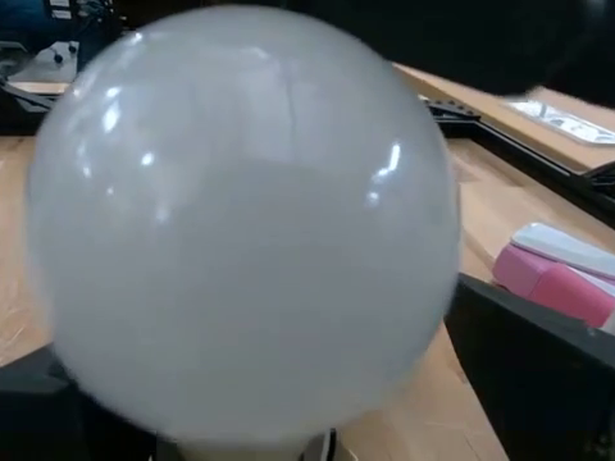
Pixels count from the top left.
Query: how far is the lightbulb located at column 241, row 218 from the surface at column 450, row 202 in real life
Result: 3.6 centimetres
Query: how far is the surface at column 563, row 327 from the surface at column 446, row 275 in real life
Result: 2.6 centimetres
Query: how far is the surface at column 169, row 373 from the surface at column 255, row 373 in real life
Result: 1.2 centimetres
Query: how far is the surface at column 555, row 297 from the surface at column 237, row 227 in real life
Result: 22.7 centimetres
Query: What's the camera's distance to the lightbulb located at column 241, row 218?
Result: 5.2 centimetres
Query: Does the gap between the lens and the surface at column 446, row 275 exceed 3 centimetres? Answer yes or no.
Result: yes
